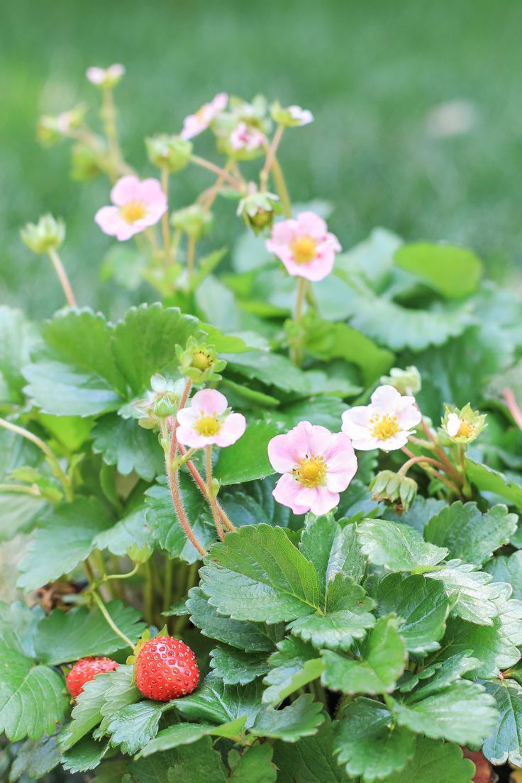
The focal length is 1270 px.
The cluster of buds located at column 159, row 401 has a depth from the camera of 44.8 centimetres.
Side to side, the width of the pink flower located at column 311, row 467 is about 3.1 centimetres.
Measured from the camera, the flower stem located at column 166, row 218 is 62.6 centimetres away.
